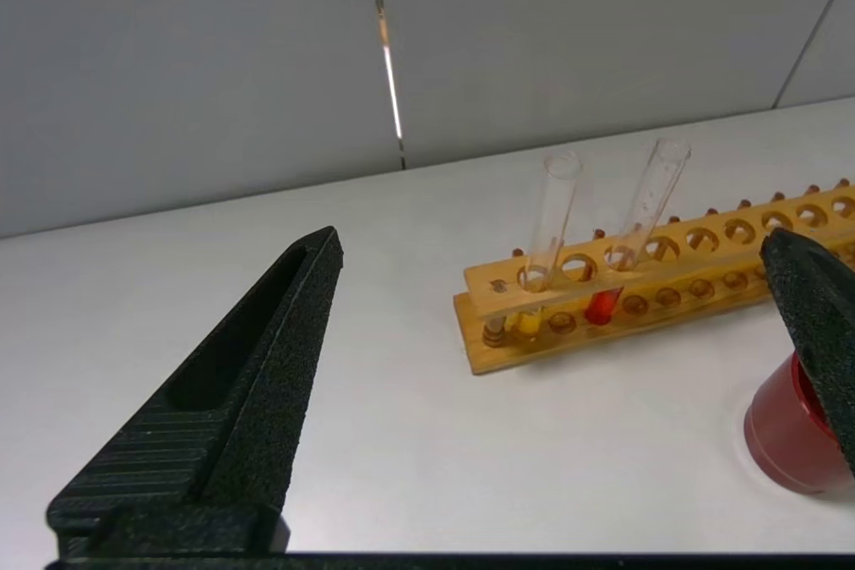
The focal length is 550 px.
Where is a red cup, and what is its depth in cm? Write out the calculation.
Location: (792, 441)
Endpoints: (764, 382), (816, 493)
Size in the image = sqrt((816 - 764)**2 + (493 - 382)**2) = 123 px
Physical size ~ 7.6 cm
Depth = focal length * physical size / size in the image = 550 * 7.6 / 123 = 34.0 cm
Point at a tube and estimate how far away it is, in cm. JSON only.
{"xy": [672, 152], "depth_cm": 27.0}
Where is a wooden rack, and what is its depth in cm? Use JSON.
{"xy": [694, 262], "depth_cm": 35.2}
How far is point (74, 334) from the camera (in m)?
0.405
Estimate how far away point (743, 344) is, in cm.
41.6
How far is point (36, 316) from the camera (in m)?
0.413
